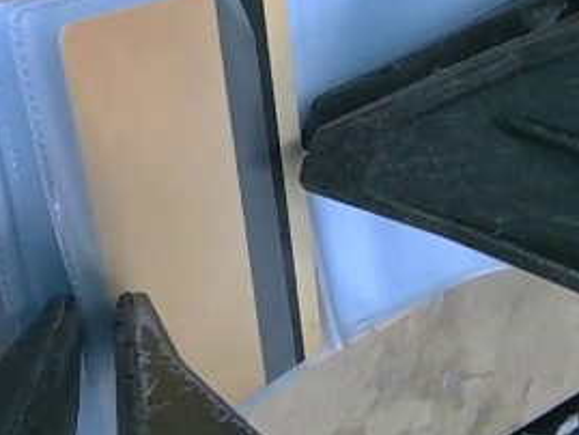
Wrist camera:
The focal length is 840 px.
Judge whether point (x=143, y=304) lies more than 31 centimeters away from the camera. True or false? false
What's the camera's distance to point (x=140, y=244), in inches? About 6.2 inches from the camera.
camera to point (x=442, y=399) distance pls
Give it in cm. About 24.4 centimeters.
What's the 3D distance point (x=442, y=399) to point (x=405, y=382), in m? Estimated: 0.017 meters.
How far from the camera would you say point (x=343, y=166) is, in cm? Roughly 16.3 centimeters.
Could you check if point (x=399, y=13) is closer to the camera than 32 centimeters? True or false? true
